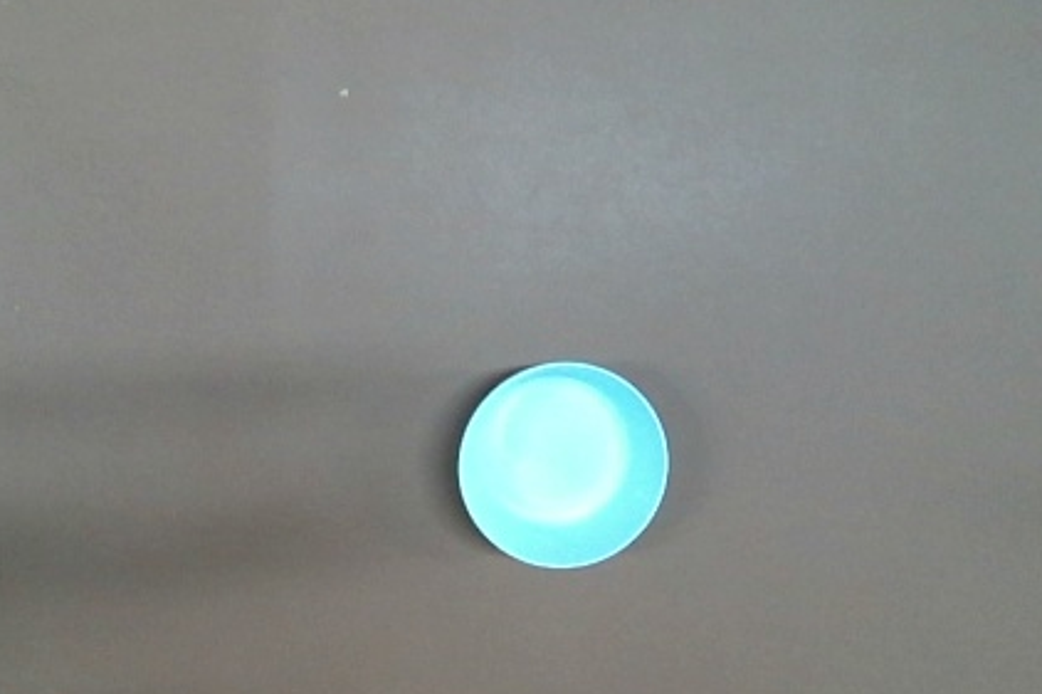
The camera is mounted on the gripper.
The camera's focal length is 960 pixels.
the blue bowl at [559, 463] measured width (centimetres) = 12.2
